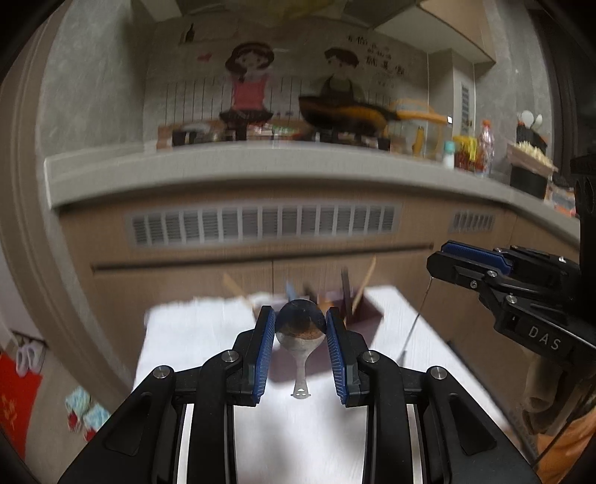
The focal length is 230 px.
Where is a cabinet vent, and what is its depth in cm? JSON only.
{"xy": [224, 224], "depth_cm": 41.0}
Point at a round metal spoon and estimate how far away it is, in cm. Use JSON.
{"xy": [301, 326], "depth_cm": 11.2}
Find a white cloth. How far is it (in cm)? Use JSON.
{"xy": [288, 439], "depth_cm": 23.4}
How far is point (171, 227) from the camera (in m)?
0.39
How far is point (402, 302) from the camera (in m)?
0.51
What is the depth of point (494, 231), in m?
0.62
